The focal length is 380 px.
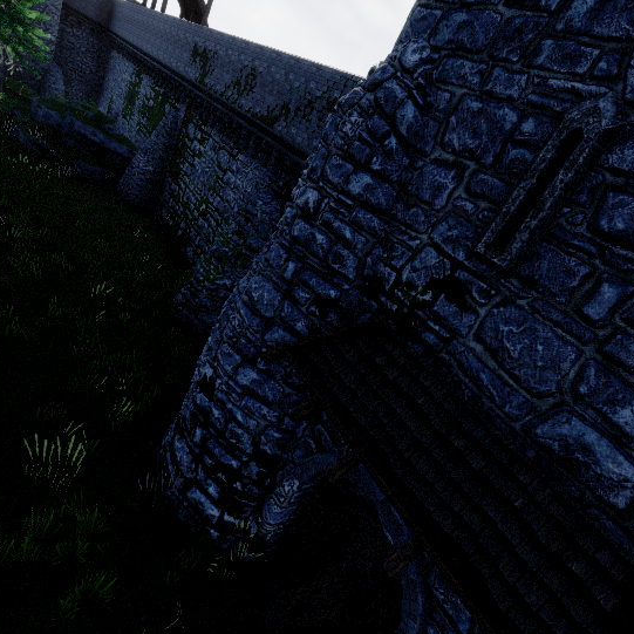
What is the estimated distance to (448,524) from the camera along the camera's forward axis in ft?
13.4

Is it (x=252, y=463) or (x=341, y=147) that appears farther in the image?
(x=252, y=463)

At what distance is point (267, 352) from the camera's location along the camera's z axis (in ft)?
21.3

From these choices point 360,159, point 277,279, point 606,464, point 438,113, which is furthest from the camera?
point 277,279

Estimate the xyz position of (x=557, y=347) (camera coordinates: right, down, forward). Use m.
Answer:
(2.80, 0.36, 4.20)

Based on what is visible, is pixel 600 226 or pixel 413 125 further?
pixel 413 125

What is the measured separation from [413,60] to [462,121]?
1.50 m

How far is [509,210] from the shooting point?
4.72 m

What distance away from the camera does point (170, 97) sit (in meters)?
24.6

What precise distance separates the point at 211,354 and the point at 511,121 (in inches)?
262

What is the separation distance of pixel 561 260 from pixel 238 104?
52.7 feet

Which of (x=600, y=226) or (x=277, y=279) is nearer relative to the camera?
(x=600, y=226)

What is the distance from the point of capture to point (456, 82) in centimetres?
566

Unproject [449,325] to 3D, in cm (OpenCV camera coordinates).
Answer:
(190, 13, 526)

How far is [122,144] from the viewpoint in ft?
83.0

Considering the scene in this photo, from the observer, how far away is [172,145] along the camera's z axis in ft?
77.1

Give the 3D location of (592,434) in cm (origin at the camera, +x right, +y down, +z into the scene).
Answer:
(299, 128, 383)

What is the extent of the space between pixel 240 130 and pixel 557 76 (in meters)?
14.9

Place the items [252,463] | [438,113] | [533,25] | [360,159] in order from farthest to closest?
[252,463]
[360,159]
[438,113]
[533,25]

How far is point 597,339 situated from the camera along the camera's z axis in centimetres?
392

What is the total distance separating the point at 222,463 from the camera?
787 centimetres

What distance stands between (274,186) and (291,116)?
8.06 feet

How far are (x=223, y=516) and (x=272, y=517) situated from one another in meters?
1.27
